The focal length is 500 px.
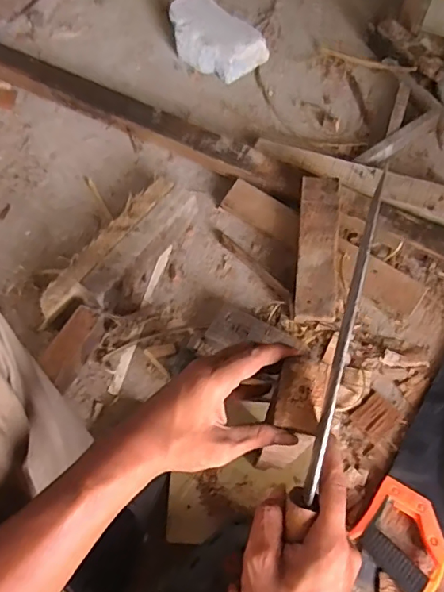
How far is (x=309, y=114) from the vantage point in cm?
101.9

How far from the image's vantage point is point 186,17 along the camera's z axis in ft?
3.434

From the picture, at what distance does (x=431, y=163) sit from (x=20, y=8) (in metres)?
0.938

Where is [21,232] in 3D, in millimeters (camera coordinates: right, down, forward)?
(-367, -115, 918)

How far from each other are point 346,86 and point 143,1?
1.699 ft

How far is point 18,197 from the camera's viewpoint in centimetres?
94.6

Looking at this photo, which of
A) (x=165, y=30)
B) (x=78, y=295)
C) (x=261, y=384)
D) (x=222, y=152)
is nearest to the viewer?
(x=261, y=384)

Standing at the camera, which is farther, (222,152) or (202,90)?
(202,90)

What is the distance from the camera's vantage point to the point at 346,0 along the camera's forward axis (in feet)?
3.686

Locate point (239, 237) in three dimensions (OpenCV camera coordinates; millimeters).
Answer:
(32, -104, 906)

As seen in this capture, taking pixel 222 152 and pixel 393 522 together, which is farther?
pixel 222 152

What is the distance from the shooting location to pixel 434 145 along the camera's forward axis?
0.974 m

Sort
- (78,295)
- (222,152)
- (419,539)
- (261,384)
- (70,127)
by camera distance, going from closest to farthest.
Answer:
(261,384), (419,539), (78,295), (222,152), (70,127)

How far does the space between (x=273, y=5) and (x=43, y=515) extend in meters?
1.152

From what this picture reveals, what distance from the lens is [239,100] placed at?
103.5 cm

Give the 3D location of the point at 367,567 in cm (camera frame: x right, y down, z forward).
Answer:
(19.9, 37.0, 68.2)

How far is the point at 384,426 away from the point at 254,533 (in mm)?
452

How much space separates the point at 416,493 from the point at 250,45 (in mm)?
858

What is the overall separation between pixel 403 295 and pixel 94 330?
50.2 cm

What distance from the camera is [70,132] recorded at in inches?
39.56

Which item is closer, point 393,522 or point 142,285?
point 393,522

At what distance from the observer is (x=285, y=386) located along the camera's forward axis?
39.3 centimetres

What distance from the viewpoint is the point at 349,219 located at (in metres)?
0.875
